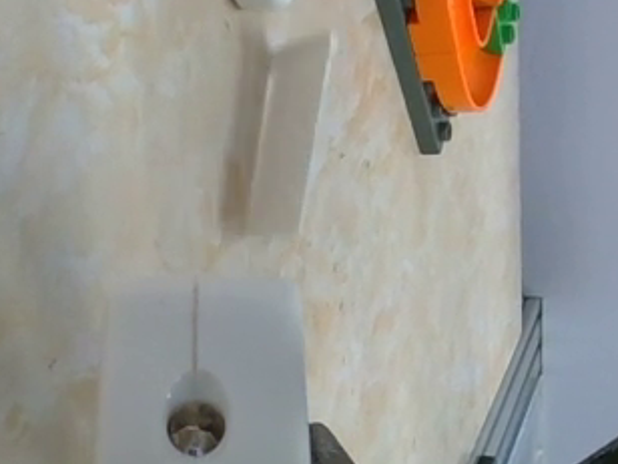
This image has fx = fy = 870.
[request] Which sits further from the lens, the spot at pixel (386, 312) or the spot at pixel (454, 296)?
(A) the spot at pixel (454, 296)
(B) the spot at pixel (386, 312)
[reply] A
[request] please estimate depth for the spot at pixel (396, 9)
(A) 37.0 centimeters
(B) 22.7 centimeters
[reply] A
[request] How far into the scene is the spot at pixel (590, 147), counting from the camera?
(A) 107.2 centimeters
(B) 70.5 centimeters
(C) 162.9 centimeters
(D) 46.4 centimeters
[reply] B
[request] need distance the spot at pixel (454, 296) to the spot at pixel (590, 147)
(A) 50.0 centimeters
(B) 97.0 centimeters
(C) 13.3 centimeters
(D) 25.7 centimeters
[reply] D
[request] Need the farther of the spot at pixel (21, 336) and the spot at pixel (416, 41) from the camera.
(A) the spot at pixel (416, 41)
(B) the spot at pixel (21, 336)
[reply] A
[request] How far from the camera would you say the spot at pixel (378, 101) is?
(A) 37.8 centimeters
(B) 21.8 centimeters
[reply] A
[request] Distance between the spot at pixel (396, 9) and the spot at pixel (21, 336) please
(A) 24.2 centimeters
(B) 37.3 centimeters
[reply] A
